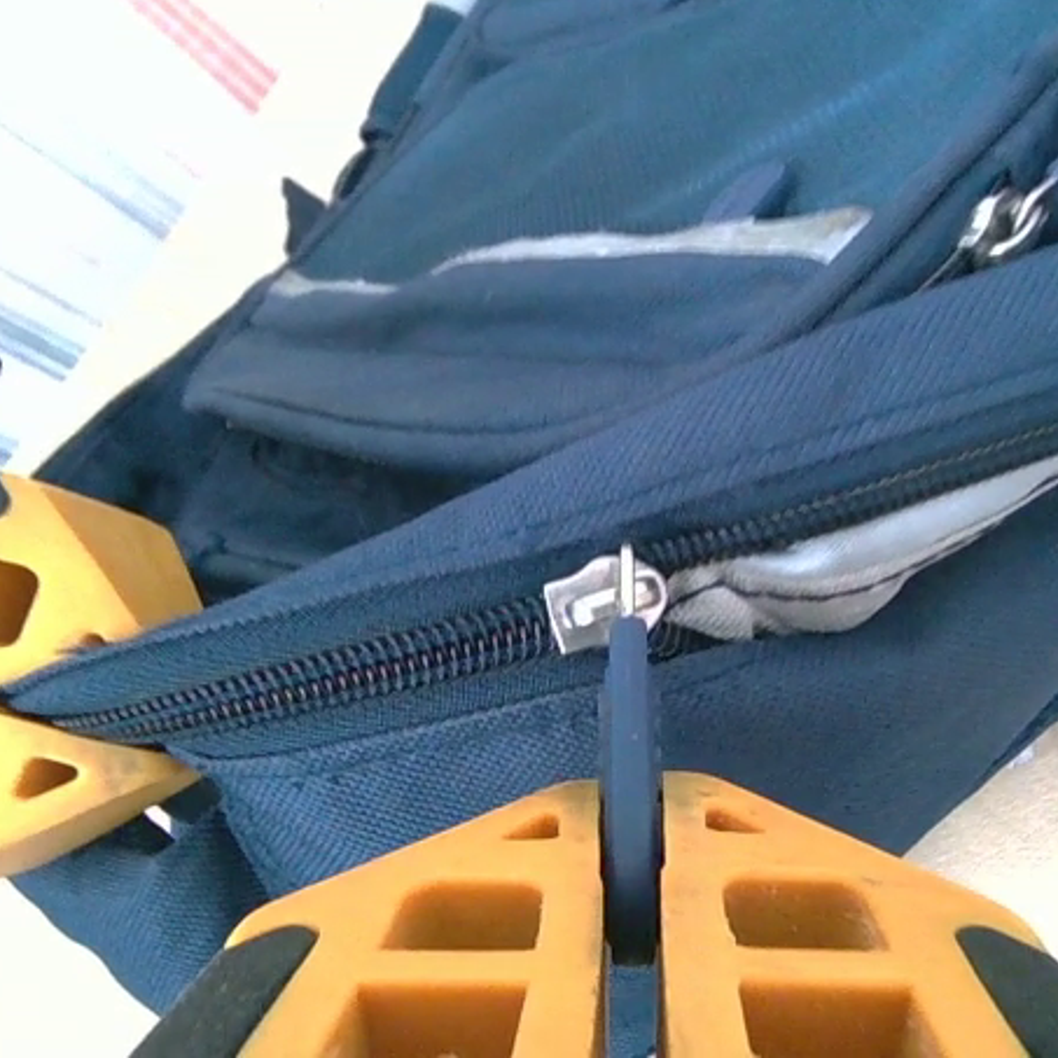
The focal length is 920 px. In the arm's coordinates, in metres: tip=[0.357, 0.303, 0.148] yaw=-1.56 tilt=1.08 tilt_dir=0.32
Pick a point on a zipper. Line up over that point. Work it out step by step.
Zipper: pixel (561, 620)
Going straight down, the gripper lands at: (964, 937)
Gap right in the picture ≈ -0.005 m
Gap up in the picture ≈ 0.022 m
Picture right, in the arm's axes = (cos(yaw), sin(yaw)) = (cos(-1.56), sin(-1.56)) = (0.011, -1.000)
Picture up, in the arm's axes = (-sin(yaw), cos(yaw)) = (1.000, 0.011)
Move = gap right * picture right + gap up * picture up = -0.005 * (0.011, -1.000) + 0.022 * (1.000, 0.011) = (0.022, 0.005) m
New position = tip + move = (0.357, 0.303) + (0.022, 0.005) = (0.379, 0.308) m
Length of the move = sqrt(0.022^2 + 0.005^2) = 0.023 m
Lined up before the move (within 0.02 m)? 0.023 >= 0.02, so no
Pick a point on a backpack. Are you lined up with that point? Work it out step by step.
Backpack: pixel (921, 449)
Going straight down, the gripper lands at: (964, 937)
Gap right in the picture ≈ 0.034 m (measured parallel to the ground, though from here the point appears left of the landing spot)
Gap up in the picture ≈ 0.038 m
Picture right, in the arm's axes = (cos(yaw), sin(yaw)) = (cos(-1.56), sin(-1.56)) = (0.011, -1.000)
Picture up, in the arm's axes = (-sin(yaw), cos(yaw)) = (1.000, 0.011)
Move = gap right * picture right + gap up * picture up = 0.034 * (0.011, -1.000) + 0.038 * (1.000, 0.011) = (0.038, -0.034) m
New position = tip + move = (0.357, 0.303) + (0.038, -0.034) = (0.395, 0.269) m
Length of the move = sqrt(0.038^2 + (-0.034)^2) = 0.051 m
Lined up (within 0.02 m)? 0.051 >= 0.02, so no
